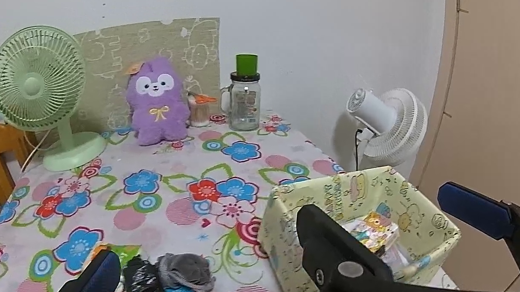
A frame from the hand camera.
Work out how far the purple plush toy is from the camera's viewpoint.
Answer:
Depth: 57 cm.
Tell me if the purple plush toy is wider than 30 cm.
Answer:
Nope.
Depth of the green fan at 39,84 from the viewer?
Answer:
Depth: 36 cm.
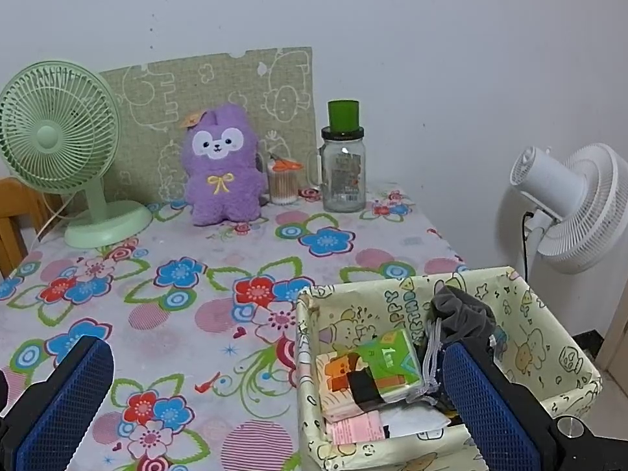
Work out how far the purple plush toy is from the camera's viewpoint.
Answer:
Depth: 66 cm.
